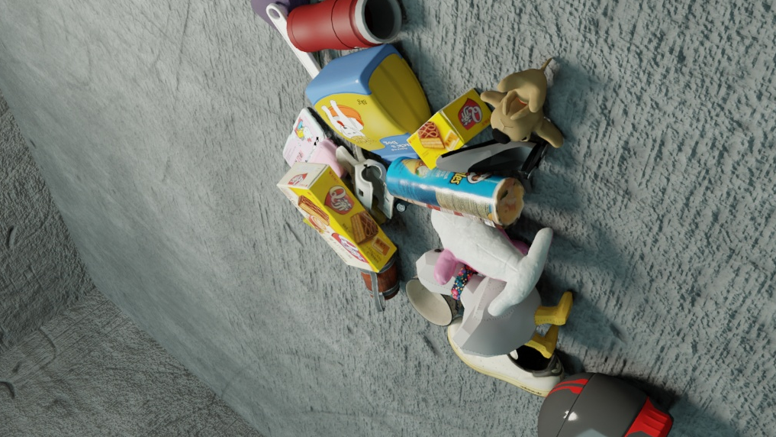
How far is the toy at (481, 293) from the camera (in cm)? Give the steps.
Edges: (415, 266), (570, 314)
Physical size across the view: about 26.8 cm
Apparent size = sqrt((570 - 415)^2 + (314 - 266)^2) = 162 px
Focal length: about 700 px
Depth = focal length * physical size / apparent size = 700 * 26.8 / 162 = 115.8 cm
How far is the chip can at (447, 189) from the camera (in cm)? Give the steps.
Edges: (386, 178), (524, 205)
Physical size across the view: about 21.7 cm
Apparent size = sqrt((524 - 386)^2 + (205 - 178)^2) = 141 px
Depth = focal length * physical size / apparent size = 700 * 21.7 / 141 = 107.7 cm
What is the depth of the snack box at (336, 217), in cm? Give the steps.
Edges: (293, 165), (382, 271)
Physical size across the view: about 25.3 cm
Apparent size = sqrt((382 - 293)^2 + (271 - 165)^2) = 138 px
Depth = focal length * physical size / apparent size = 700 * 25.3 / 138 = 128.3 cm
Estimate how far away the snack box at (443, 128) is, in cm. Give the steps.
Edges: (417, 154), (485, 103)
Physical size across the view: about 12.7 cm
Apparent size = sqrt((485 - 417)^2 + (154 - 103)^2) = 85 px
Depth = focal length * physical size / apparent size = 700 * 12.7 / 85 = 104.6 cm
